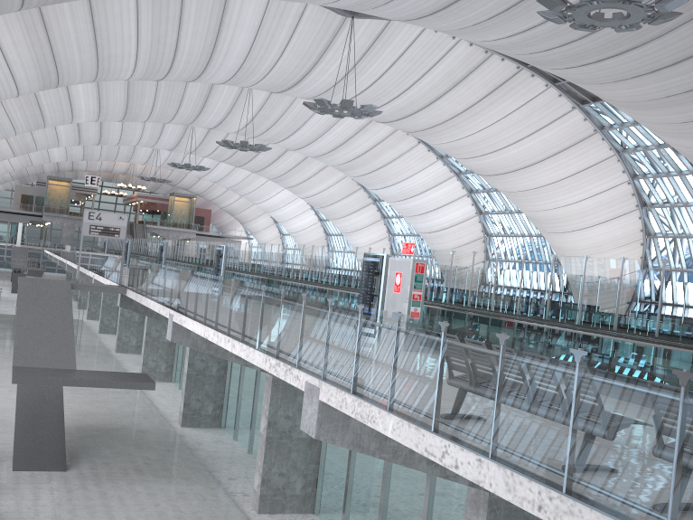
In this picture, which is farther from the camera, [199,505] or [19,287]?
[19,287]

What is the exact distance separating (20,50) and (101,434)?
821 inches

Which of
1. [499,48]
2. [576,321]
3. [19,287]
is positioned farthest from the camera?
[499,48]

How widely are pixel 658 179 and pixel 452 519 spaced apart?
38.8 m

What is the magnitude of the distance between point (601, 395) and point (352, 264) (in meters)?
19.8

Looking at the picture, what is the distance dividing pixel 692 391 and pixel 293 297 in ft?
24.0

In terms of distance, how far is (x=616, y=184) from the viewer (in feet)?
168

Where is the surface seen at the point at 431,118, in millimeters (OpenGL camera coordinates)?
(5209, 8683, -49730)

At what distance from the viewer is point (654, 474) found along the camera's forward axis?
5.15 metres

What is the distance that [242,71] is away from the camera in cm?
4523

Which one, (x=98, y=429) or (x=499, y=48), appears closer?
(x=98, y=429)

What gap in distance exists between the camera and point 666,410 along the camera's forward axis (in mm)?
5122

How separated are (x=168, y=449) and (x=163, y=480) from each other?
3.55 meters

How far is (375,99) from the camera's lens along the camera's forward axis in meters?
48.4

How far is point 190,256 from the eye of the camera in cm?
4765

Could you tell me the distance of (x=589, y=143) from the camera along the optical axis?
1931 inches

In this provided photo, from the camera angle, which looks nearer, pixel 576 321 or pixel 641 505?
pixel 641 505

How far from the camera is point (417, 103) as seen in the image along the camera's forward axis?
4808 centimetres

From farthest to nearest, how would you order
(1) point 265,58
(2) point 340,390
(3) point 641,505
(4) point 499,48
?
(1) point 265,58 > (4) point 499,48 > (2) point 340,390 > (3) point 641,505

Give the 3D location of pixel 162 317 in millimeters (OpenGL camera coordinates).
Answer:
(-6834, -2143, -29390)

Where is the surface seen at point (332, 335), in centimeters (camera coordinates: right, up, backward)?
(-17, -96, -1016)

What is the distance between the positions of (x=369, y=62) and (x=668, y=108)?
15.8 meters

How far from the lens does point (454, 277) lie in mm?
19633
